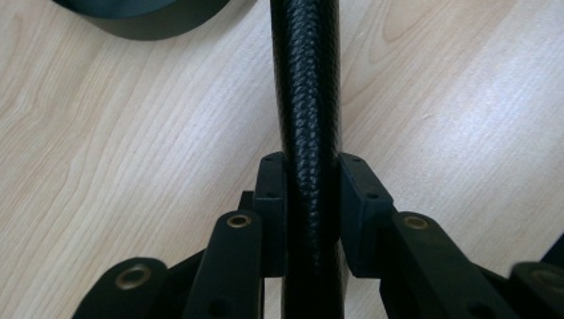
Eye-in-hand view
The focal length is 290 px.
### How far away does the spot at pixel (366, 262) sit from the point where this was shot? [inches]
Somewhere near 3.1 in.

### What's the spatial distance between the spot at pixel (322, 156) and the spot at pixel (366, 262)? [inches]
~1.3 in

### For this image, determine the depth of the spot at pixel (32, 45). [inches]
It's 7.9 in away.

### For my depth test, please say which of the spot at pixel (451, 63) and the spot at pixel (47, 262) is the farther object.
The more distant is the spot at pixel (47, 262).

### So how far away from us is the spot at pixel (205, 41) in this picture? [inches]
Somewhere near 7.3 in.

### How distant is the spot at pixel (205, 41) from the spot at pixel (32, 45)? [inches]
5.0 in

